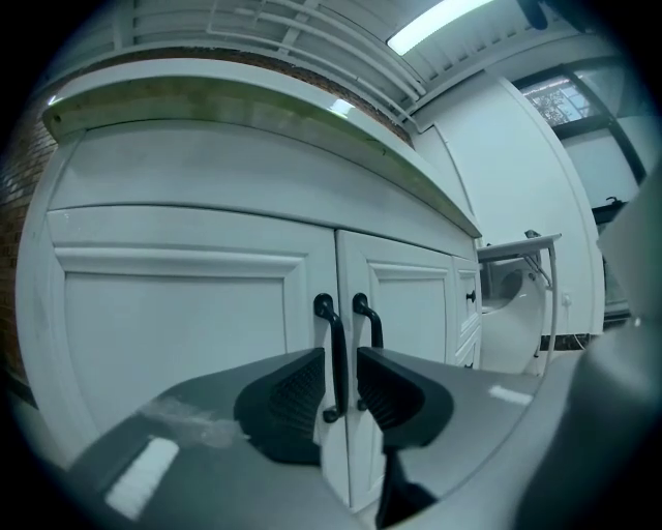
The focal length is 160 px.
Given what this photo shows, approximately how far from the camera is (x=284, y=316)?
120mm

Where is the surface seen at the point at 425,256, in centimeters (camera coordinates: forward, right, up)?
(23.0, 14.7, 1.8)

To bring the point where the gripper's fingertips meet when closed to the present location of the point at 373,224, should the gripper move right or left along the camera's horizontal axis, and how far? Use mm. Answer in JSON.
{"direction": "right", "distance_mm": 38}

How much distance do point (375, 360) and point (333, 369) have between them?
61mm

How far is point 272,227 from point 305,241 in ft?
0.096

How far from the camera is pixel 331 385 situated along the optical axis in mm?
124

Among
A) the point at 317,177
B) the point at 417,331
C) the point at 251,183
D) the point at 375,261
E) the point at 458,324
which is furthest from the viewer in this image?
the point at 458,324

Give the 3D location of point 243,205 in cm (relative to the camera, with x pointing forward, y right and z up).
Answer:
(10.0, -6.5, 4.5)

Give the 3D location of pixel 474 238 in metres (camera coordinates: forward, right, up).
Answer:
(0.478, 0.539, 0.111)

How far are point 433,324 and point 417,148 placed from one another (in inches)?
80.30

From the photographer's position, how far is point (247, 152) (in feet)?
0.341

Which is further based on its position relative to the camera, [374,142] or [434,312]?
[434,312]

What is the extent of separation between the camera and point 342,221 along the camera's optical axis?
0.148 metres

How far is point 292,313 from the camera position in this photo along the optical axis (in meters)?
0.122

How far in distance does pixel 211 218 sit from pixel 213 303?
6.2 cm

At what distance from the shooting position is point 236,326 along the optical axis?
10.4cm

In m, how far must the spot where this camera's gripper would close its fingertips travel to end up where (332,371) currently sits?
0.045

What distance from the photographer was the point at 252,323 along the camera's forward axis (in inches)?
4.31

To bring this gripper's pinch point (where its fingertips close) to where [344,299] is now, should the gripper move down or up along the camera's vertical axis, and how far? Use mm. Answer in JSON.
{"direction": "up", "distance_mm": 24}

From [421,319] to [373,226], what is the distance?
0.498ft

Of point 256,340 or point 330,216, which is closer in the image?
point 256,340

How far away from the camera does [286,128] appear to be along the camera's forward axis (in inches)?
4.61

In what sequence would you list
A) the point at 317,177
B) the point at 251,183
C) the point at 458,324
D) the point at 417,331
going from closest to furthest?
the point at 251,183 → the point at 317,177 → the point at 417,331 → the point at 458,324

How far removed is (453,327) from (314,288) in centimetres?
32.5

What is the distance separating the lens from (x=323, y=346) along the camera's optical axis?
0.128 metres

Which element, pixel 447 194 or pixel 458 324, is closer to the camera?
pixel 447 194

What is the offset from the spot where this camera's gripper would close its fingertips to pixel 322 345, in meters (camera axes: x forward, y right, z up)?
(0.018, -0.018, -0.015)
